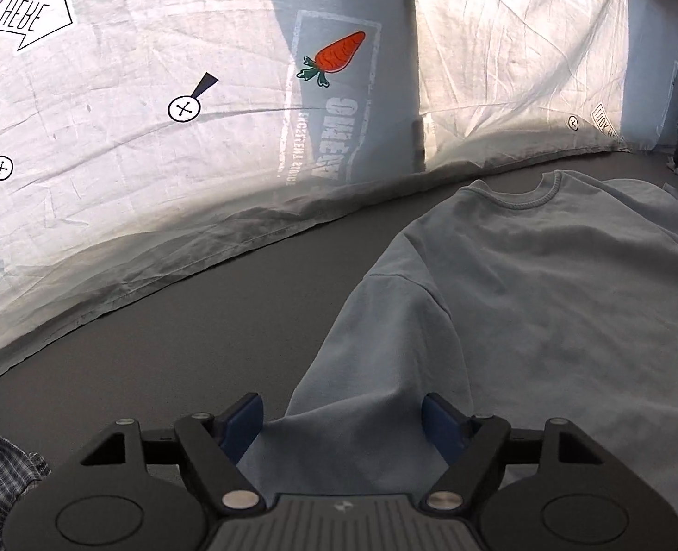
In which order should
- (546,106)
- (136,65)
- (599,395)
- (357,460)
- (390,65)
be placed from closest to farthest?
(357,460)
(599,395)
(136,65)
(390,65)
(546,106)

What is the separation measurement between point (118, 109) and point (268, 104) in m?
0.130

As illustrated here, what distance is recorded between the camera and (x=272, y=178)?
320 mm

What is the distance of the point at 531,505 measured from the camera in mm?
48

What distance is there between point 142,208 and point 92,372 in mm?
155

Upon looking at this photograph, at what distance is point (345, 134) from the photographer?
0.310 metres

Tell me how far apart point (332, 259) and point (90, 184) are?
0.233 m

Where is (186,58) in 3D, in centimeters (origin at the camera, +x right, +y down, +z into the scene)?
(-12.0, -17.8, 21.8)

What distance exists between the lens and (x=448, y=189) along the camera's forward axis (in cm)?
36.4

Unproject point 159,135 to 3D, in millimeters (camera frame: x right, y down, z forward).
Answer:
(-151, -123, 251)

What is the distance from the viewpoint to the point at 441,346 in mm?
174

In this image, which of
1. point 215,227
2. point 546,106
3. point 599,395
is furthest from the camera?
point 546,106

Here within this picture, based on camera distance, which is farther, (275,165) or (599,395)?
(275,165)

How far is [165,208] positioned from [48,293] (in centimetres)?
16.6

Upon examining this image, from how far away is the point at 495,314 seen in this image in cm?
22.2

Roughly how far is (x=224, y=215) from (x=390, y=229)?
0.528 ft

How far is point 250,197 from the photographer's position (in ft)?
1.062

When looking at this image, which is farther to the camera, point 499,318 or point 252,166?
point 252,166

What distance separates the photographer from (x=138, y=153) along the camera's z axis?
0.251m

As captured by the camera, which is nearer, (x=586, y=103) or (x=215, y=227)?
(x=215, y=227)

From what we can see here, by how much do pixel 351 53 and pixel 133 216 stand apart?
24.5 centimetres

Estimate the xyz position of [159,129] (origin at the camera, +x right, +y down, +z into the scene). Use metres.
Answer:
(-0.150, -0.128, 0.247)

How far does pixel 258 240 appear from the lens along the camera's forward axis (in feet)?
1.074
